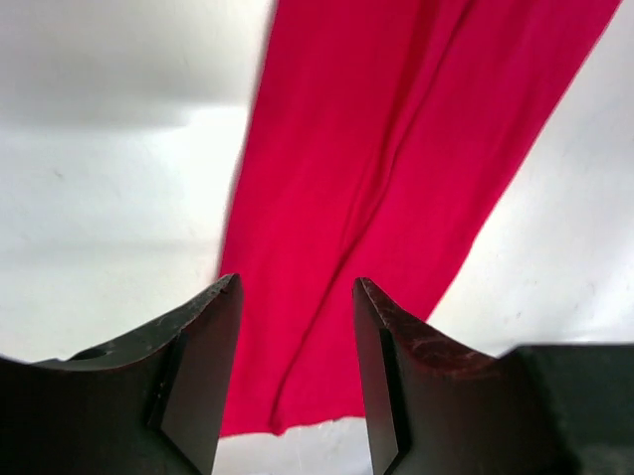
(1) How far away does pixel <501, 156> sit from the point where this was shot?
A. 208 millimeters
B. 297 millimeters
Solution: B.
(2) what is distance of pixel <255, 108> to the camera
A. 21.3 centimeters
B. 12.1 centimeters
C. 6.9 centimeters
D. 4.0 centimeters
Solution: A.
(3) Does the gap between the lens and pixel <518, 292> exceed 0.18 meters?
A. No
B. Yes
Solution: B.
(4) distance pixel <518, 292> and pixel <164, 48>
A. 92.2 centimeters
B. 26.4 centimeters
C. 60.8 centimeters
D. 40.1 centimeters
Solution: D.
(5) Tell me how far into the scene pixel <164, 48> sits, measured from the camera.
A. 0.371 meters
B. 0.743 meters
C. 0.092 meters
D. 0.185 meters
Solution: D.
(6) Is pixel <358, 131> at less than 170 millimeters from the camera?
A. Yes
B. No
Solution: B.
